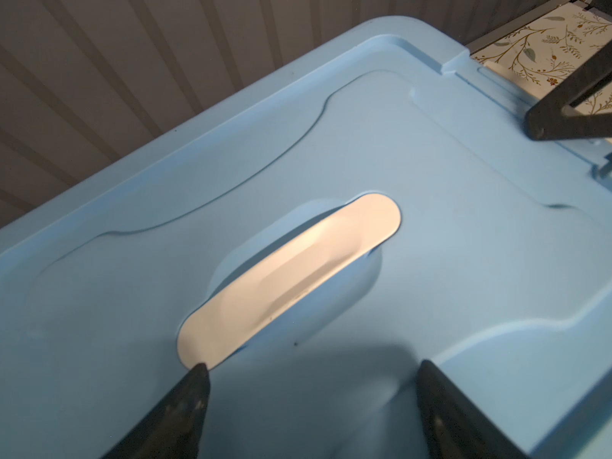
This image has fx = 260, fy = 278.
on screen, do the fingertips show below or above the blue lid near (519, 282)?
The fingertips appear below the blue lid near (519, 282) in the camera image.
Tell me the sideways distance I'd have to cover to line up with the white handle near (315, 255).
That's 0.3 cm to the right.
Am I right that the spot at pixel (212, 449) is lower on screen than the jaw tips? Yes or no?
Yes.
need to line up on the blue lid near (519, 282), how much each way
About 8.5 cm to the right and 2.3 cm up.
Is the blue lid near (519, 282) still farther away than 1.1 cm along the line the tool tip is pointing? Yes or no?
Yes.
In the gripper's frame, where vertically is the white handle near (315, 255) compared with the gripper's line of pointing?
Go 2.5 cm up.
